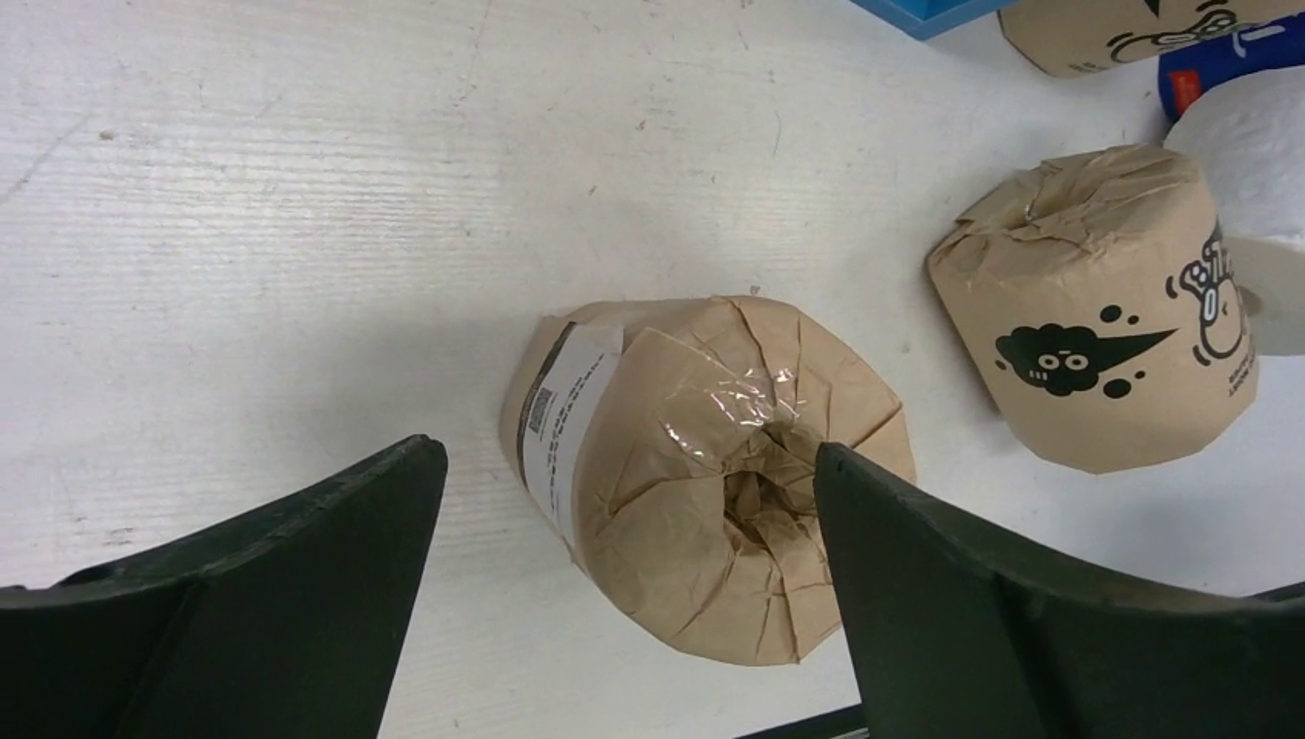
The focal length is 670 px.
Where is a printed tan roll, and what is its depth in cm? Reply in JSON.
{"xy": [677, 404], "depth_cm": 16.8}
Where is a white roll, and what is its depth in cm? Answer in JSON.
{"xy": [1239, 131], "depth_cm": 32.4}
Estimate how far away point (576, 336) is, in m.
0.221
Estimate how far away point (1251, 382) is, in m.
0.288
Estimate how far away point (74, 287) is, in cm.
21.0
